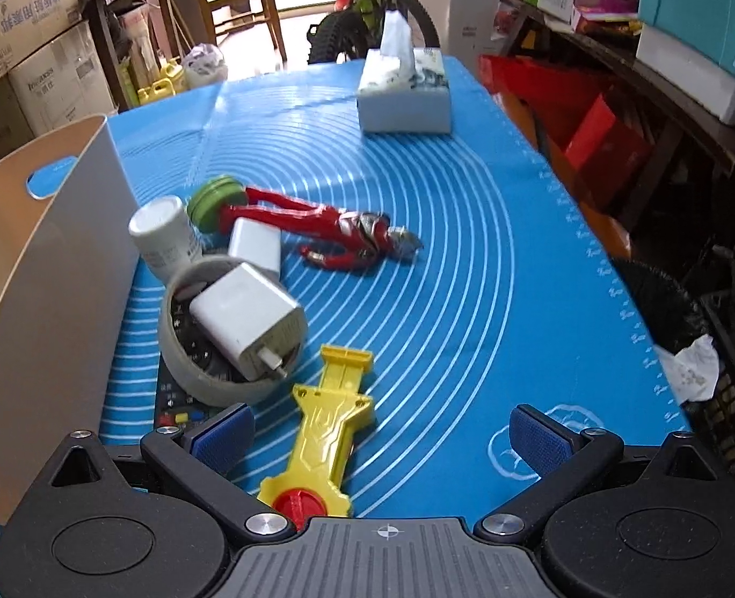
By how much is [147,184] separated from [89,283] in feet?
0.67

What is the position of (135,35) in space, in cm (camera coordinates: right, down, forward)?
(-90.6, -102.4, 110.8)

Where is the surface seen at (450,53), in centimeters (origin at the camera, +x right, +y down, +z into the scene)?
(29.6, -92.6, 128.5)

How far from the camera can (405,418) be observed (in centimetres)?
20.8

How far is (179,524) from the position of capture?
5.3 cm

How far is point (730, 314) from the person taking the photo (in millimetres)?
416

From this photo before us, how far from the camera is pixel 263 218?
0.28 meters

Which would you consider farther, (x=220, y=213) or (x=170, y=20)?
(x=170, y=20)

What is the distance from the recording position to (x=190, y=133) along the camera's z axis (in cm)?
43.0

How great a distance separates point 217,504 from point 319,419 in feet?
0.42

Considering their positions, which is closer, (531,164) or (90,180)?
(90,180)

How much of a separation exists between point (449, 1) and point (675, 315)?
4.132 feet

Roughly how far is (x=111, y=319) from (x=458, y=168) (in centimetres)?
30.4

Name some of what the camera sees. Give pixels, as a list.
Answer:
- grey ring (196, 368)

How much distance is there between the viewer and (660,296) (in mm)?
486

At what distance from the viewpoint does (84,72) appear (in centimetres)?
81.1

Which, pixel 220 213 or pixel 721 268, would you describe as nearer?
pixel 220 213

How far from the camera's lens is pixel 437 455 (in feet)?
0.64
